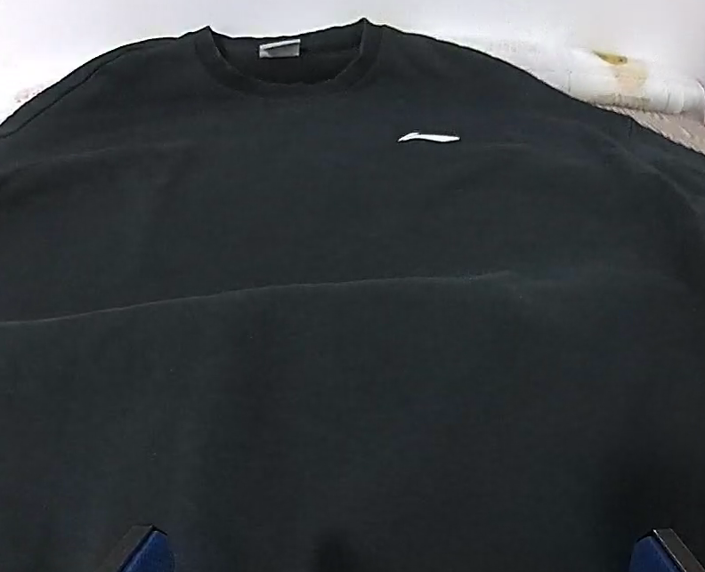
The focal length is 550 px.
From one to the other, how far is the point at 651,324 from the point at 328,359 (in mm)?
144

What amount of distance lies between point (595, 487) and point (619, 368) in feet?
0.193

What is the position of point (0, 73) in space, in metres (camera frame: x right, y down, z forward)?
(-0.391, -0.250, 0.498)

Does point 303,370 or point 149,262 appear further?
point 149,262

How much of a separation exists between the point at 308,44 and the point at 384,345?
37.2 centimetres

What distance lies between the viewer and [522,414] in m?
0.189

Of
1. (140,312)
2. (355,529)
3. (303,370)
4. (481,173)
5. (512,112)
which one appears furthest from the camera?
(512,112)

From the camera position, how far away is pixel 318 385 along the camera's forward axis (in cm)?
19.8

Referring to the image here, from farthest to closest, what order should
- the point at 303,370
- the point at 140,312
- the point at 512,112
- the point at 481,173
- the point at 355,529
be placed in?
the point at 512,112, the point at 481,173, the point at 140,312, the point at 303,370, the point at 355,529

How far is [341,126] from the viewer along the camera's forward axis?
40.8cm

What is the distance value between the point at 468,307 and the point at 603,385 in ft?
0.212

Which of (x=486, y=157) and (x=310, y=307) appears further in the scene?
(x=486, y=157)

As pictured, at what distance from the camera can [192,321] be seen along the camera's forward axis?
22.7cm

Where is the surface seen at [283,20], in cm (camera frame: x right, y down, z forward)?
(-7.4, -27.1, 51.7)

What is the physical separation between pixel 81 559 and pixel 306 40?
45.8 cm

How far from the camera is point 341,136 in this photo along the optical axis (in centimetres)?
39.4

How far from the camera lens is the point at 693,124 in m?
0.499

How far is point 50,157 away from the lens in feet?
1.269

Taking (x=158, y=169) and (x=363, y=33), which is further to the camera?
(x=363, y=33)

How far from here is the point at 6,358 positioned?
22.9 centimetres

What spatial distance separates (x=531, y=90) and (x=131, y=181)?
13.42 inches

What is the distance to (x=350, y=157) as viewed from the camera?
1.205 ft

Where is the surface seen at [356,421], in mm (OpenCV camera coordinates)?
(1, 46, 186)
